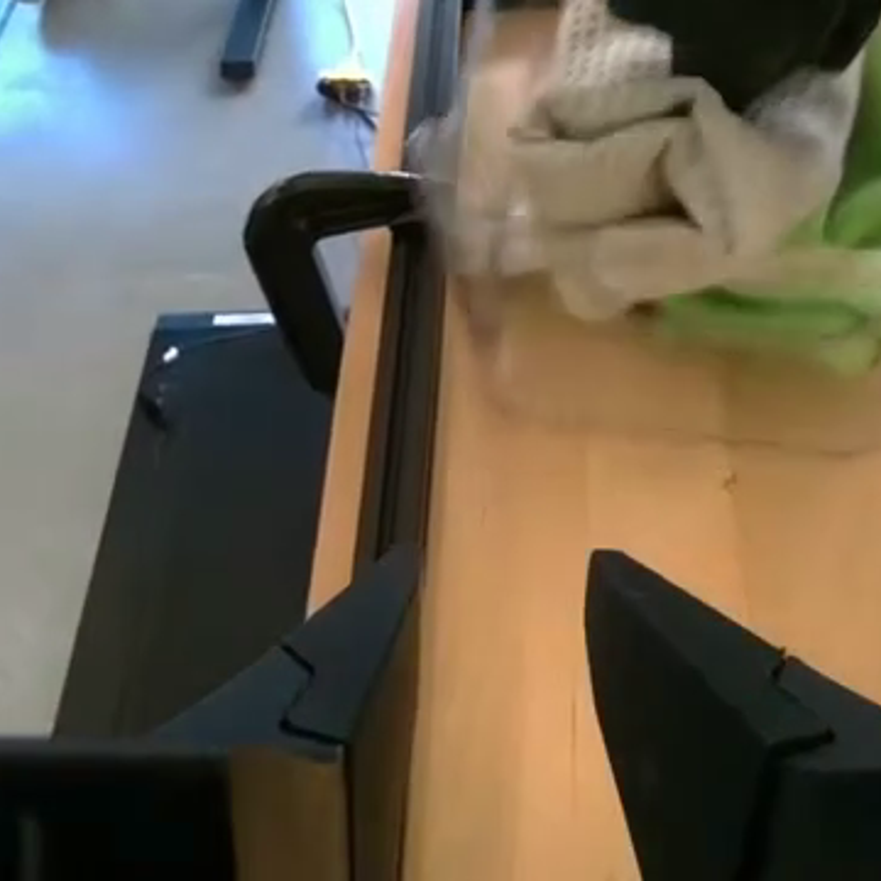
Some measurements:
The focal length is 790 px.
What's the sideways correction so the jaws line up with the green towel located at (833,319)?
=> 11.8 centimetres right
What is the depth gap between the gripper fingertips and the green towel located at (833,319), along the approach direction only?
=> about 15.7 centimetres
